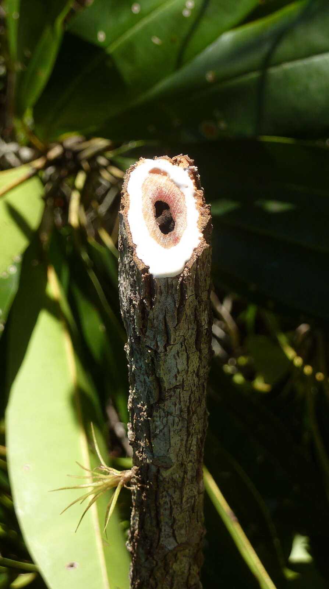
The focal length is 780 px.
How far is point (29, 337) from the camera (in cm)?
33.7
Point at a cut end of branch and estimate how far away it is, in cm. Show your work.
Location: (164, 213)
Edge pixels: (162, 157), (167, 275)
Apparent size = √((167 − 162)² + (275 − 157)²) = 118 px
Physical size ≈ 3.2 cm
Depth = focal length × physical size ÷ apparent size = 780 × 3.2 ÷ 118 = 21.2 cm
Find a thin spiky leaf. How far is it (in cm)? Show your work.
Location: (112, 503)
Edge pixels: (103, 530), (121, 479)
Apparent size = √((121 − 103)² + (530 − 479)²) = 54 px
Physical size ≈ 1.6 cm
Depth = focal length × physical size ÷ apparent size = 780 × 1.6 ÷ 54 = 23.1 cm
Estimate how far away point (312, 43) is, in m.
0.33
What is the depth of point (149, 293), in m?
0.20
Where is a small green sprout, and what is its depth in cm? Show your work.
Location: (100, 485)
Edge pixels: (75, 531), (93, 426)
Apparent size = √((93 − 75)² + (531 − 426)²) = 107 px
Physical size ≈ 3.2 cm
Depth = focal length × physical size ÷ apparent size = 780 × 3.2 ÷ 107 = 23.3 cm
